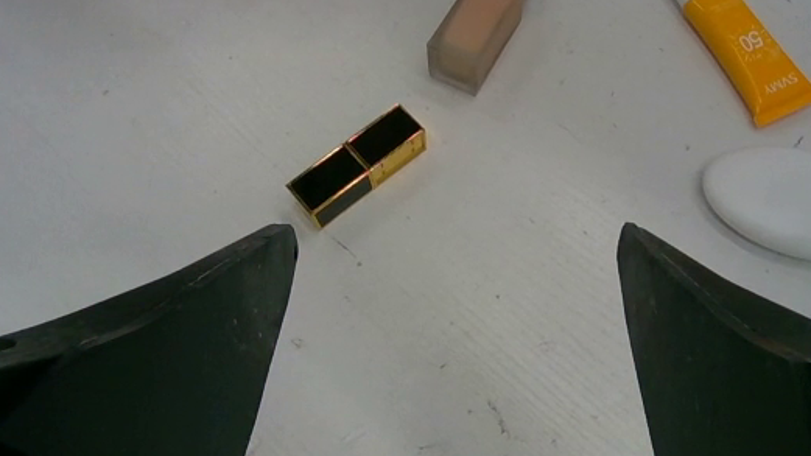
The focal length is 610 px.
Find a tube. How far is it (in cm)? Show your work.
Pixel: (743, 59)
Endpoints: (713, 54), (760, 23)
Size in pixels = √((760 − 713)² + (54 − 23)²) = 56 px
Real size ≈ 3.3 cm
Distance from the camera = focal length × real size / size in pixels = 610 × 3.3 / 56 = 35.9 cm
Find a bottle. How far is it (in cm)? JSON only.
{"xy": [481, 25], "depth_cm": 34.4}
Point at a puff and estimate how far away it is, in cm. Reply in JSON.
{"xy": [799, 206], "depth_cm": 31.1}
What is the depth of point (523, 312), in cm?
30.6
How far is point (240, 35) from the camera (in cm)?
37.1
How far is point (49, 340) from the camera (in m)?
0.078
